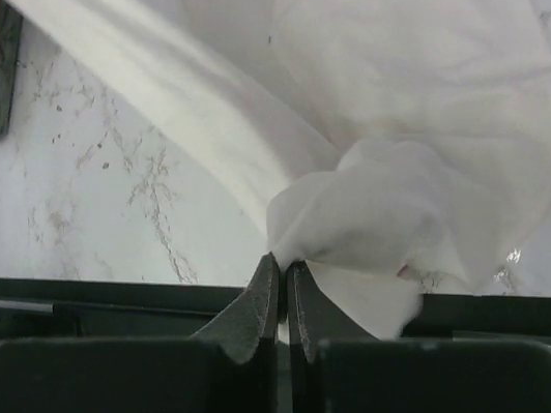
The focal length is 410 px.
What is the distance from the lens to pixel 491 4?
0.31 metres

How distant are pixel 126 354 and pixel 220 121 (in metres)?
0.26

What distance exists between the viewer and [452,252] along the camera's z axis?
1.017 feet

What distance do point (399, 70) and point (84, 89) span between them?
0.36m

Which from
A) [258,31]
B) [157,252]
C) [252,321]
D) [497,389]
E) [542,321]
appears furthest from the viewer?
[157,252]

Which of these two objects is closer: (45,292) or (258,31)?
(258,31)

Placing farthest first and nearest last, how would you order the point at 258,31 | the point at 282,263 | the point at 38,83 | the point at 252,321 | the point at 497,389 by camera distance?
the point at 38,83 > the point at 258,31 > the point at 282,263 > the point at 252,321 > the point at 497,389

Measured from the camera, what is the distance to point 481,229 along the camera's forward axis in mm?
308

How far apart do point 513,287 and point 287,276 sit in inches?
10.53

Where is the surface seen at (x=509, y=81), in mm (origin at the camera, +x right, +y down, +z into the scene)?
(179, -96, 303)

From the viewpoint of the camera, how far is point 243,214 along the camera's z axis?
40.8 centimetres

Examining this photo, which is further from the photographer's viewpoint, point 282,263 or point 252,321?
point 282,263

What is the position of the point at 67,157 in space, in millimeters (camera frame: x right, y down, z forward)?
(-257, -60, 507)

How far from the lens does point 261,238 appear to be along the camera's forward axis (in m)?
0.40

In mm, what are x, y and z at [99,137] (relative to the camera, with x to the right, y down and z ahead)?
(-207, -82, 482)

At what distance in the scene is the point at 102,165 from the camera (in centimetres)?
48.4

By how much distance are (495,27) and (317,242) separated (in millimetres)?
270

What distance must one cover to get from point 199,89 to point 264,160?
65mm

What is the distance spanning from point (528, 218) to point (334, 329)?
0.943 ft

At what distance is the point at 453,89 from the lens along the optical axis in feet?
1.04

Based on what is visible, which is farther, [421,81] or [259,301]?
[421,81]

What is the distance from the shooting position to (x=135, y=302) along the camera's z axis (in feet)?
1.57

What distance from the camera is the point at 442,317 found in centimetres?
33.7
